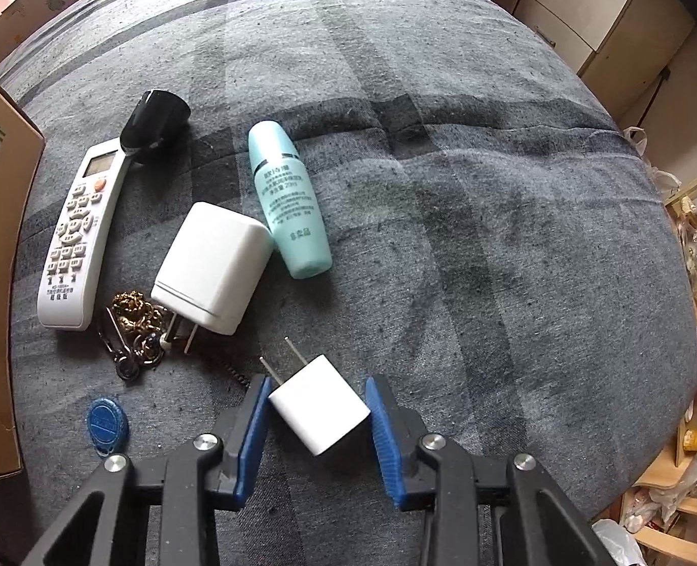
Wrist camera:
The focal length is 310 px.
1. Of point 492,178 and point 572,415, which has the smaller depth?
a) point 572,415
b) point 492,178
a) point 572,415
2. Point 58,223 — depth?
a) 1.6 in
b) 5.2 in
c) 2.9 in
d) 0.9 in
b) 5.2 in
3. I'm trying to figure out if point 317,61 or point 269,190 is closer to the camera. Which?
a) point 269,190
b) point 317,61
a) point 269,190
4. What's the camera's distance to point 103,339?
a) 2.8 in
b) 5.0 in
b) 5.0 in
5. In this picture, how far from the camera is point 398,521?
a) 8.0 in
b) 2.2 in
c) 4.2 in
c) 4.2 in
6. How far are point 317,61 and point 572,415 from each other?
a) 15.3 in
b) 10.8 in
b) 10.8 in
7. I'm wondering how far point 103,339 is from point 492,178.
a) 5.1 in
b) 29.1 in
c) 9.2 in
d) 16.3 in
c) 9.2 in
